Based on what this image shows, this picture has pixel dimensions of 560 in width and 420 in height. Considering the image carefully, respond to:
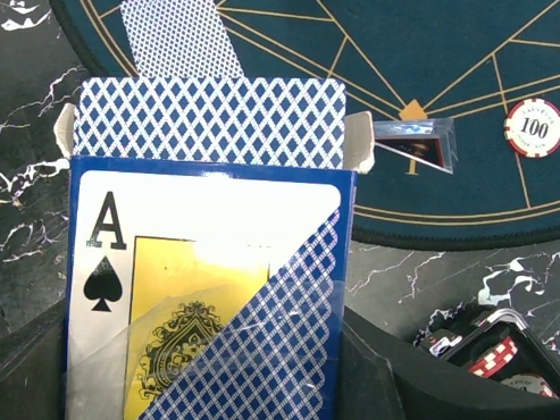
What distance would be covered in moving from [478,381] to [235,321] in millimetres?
48

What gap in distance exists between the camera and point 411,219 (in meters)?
0.350

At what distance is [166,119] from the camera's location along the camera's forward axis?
114 millimetres

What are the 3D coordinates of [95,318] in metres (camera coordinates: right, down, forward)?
(-0.042, 0.025, 0.107)

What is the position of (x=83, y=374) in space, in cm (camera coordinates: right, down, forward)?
(-4.4, 3.7, 10.4)

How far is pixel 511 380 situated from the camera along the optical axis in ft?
1.065

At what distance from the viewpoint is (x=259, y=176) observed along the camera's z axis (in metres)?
0.111

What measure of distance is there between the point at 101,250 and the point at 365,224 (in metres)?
0.256

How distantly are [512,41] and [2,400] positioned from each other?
38.8cm

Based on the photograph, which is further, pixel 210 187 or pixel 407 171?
pixel 407 171

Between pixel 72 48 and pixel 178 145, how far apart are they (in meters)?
0.268

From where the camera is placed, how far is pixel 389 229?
34.7 centimetres

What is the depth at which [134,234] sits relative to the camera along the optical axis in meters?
0.109

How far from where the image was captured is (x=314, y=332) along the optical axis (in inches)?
4.25

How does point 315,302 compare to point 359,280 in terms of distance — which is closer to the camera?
point 315,302

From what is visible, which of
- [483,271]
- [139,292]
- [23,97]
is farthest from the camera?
[483,271]

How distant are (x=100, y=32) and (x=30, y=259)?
0.164 meters

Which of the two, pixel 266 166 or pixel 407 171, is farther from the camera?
pixel 407 171

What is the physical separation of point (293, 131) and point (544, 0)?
338mm

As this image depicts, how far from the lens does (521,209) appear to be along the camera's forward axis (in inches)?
14.23

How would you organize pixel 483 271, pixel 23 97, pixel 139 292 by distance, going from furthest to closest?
pixel 483 271
pixel 23 97
pixel 139 292

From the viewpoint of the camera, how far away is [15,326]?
31.1 cm

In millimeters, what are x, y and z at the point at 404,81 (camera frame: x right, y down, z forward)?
(83, -87, 357)
